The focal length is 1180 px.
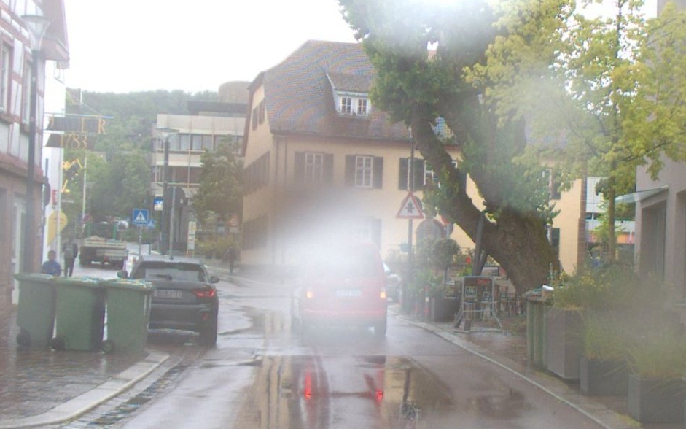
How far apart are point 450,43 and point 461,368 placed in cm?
1020

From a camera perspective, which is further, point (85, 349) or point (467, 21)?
point (467, 21)

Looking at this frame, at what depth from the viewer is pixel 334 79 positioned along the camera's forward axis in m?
63.8

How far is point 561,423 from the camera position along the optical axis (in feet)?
36.2

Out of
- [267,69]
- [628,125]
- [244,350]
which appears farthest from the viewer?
[267,69]

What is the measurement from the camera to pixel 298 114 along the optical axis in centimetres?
6203

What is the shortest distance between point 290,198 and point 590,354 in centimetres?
4742

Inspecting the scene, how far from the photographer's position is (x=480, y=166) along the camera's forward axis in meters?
23.8

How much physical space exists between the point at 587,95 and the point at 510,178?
843 centimetres

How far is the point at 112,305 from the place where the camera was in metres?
18.3

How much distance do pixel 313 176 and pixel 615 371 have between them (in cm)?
4811

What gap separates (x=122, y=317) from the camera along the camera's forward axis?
18312 millimetres

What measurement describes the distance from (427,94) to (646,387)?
1312cm

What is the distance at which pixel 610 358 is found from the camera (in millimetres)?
13389

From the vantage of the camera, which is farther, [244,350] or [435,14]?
[435,14]

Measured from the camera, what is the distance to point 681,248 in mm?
26040

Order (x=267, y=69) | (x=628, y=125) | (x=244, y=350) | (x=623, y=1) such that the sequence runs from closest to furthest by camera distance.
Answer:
(x=628, y=125), (x=623, y=1), (x=244, y=350), (x=267, y=69)

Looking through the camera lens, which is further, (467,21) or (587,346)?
(467,21)

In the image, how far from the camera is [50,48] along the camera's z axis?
87.1 feet

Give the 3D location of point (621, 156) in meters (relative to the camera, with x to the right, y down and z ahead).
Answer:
(3.55, -0.71, 14.80)

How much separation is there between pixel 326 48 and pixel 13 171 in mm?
43666

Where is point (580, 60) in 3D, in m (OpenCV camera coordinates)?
(2.97, -1.84, 14.62)

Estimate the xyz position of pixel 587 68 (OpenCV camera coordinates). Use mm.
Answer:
(2978, -1695, 14190)
